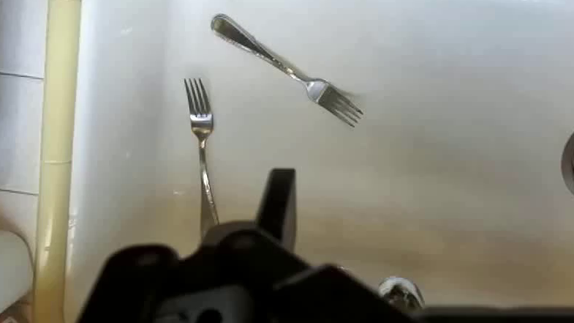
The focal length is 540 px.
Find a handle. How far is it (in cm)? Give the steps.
Position in the image: (225, 27)
Edge pixels: (212, 18), (286, 74)
Apparent span = √((286 − 212)² + (74 − 18)²) = 93 px
True span ≈ 11.1 cm
Depth = focal length × true span / apparent span = 540 × 11.1 / 93 = 64.5 cm
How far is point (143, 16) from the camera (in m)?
0.601
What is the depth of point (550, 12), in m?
0.629
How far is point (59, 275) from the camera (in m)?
0.527
